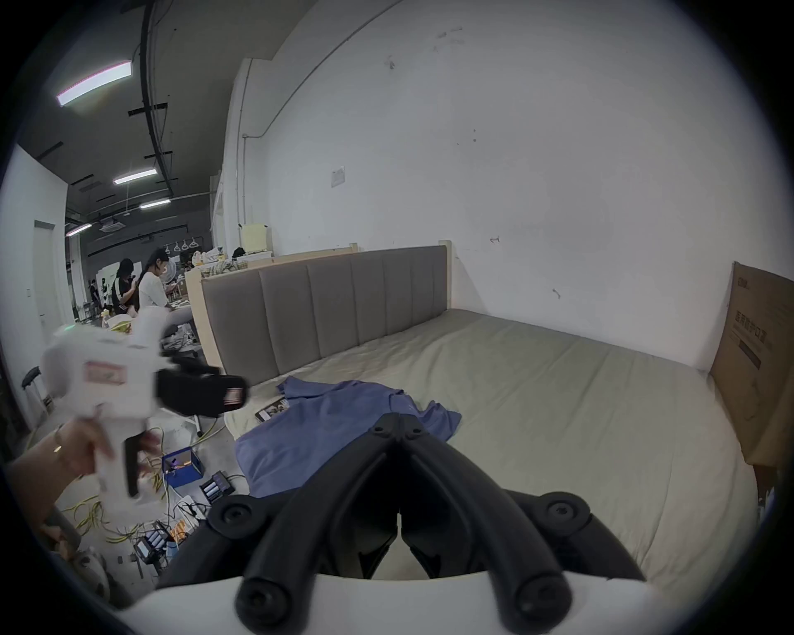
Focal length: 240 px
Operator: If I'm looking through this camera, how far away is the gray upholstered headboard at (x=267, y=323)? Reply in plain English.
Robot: I'd say 639 millimetres.
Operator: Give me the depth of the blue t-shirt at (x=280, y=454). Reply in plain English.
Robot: About 391 millimetres from the camera.
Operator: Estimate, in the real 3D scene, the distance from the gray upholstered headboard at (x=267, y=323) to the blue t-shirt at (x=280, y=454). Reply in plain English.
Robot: Around 392 millimetres.
